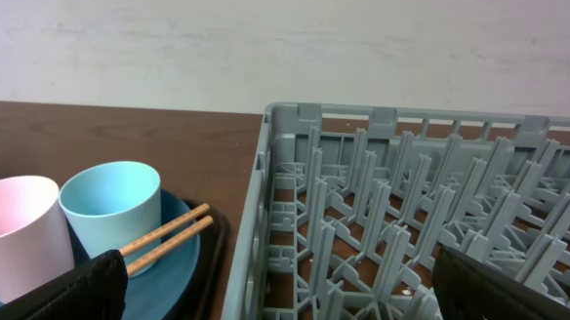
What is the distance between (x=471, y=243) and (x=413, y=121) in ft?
0.84

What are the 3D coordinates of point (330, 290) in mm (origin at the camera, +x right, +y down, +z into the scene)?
(26, 74, 180)

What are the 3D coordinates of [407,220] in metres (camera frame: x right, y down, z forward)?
(0.135, 0.067, 0.353)

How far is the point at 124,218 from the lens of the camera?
8.88 inches

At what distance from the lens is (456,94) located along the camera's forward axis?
1.864 feet

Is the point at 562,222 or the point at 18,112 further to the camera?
the point at 18,112

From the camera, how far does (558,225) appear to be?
0.928 feet

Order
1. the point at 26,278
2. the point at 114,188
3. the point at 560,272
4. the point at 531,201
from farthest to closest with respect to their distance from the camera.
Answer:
the point at 531,201 > the point at 560,272 > the point at 114,188 > the point at 26,278

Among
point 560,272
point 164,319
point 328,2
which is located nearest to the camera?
point 164,319

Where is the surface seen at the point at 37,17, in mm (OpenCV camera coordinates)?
(-431, -249, 530)

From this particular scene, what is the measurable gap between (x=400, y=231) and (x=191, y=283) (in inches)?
6.12

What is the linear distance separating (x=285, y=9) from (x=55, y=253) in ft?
1.49

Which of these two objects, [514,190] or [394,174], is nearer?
[514,190]

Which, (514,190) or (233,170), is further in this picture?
(233,170)

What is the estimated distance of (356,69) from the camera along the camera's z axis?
554 millimetres

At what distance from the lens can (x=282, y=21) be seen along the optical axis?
1.709ft

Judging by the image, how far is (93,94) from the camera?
0.60 m

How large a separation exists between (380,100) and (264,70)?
215mm

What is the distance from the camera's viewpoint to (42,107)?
0.58 metres

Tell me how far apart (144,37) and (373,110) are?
0.41 metres

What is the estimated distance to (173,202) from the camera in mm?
298

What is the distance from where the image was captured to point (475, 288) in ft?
0.26

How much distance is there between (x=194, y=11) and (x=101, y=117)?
25.4 centimetres
